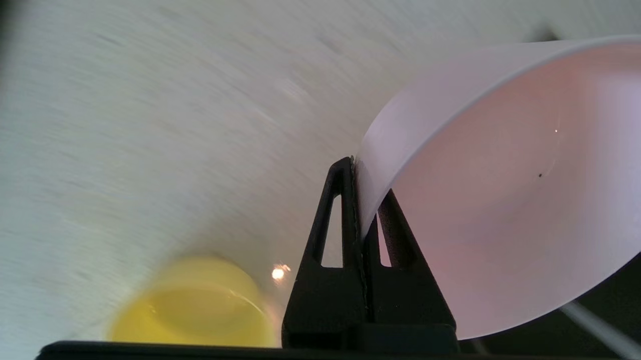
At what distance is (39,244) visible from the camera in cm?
24.0

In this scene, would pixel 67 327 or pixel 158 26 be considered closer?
pixel 158 26

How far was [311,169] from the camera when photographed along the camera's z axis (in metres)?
0.255

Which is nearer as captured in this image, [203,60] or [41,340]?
[203,60]

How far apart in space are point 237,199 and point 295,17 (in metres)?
0.137

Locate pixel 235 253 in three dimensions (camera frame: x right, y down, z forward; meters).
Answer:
(-0.072, 0.058, 0.272)

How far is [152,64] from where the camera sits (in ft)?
0.678

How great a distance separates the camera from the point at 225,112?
0.227 metres

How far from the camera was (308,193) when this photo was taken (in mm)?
263

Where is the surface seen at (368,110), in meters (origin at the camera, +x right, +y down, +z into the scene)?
(0.035, -0.056, 0.244)

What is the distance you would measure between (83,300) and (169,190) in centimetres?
12.5

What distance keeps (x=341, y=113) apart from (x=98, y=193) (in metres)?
0.186

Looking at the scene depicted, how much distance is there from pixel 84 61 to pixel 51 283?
177mm

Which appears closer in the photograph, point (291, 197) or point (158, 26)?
point (158, 26)

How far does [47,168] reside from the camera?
22.0cm

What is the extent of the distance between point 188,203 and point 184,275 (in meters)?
0.058

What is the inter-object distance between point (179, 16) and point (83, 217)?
0.528ft

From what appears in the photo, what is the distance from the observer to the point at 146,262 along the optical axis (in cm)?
26.3

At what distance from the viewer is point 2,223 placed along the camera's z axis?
0.229m

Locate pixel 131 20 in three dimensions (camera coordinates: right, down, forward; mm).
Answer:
(-115, -99, 195)

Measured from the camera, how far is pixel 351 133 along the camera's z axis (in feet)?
0.817
